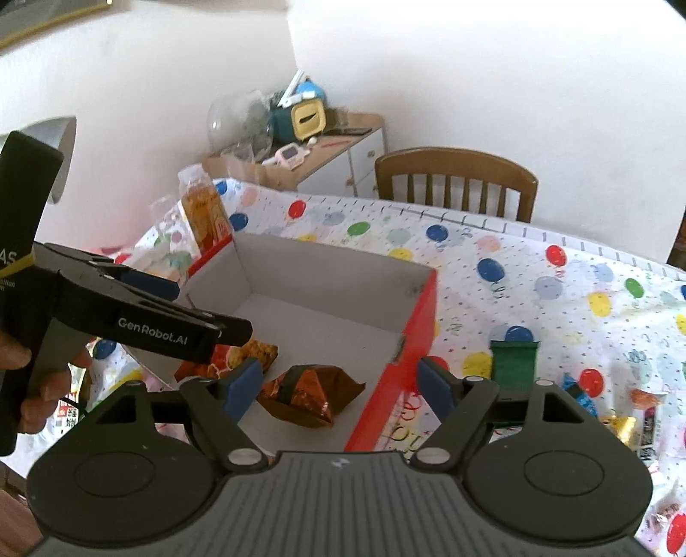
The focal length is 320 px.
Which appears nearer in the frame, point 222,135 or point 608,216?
point 222,135

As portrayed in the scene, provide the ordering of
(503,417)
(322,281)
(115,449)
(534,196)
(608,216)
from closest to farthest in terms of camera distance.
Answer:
(115,449), (503,417), (322,281), (534,196), (608,216)

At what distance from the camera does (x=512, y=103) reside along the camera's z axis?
0.823m

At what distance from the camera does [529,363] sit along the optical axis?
26.0 centimetres

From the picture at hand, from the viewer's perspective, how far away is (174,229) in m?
0.504

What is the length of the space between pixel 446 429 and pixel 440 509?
1.01 inches

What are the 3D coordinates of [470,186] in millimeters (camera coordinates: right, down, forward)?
(358, -272, 799)

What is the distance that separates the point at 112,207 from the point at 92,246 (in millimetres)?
110

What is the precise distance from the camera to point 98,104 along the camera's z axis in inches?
20.30

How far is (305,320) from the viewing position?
1.344 feet

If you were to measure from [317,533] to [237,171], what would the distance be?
74.3cm

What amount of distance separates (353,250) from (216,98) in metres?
0.825

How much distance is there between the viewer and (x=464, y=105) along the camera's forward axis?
914 millimetres

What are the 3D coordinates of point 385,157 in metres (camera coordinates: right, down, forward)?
(0.124, -0.345, 0.810)

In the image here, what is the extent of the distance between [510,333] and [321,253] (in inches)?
9.45

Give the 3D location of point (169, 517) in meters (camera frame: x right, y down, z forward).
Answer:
(-0.027, 0.037, 0.036)

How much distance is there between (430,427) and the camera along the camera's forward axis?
275mm

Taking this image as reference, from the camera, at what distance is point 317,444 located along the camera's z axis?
28.3cm

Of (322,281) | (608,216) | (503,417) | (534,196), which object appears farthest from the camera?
(608,216)

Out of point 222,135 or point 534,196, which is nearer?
point 534,196

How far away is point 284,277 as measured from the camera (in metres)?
0.411

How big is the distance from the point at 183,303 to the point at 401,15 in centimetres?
110.0

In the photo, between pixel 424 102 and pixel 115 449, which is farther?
pixel 424 102
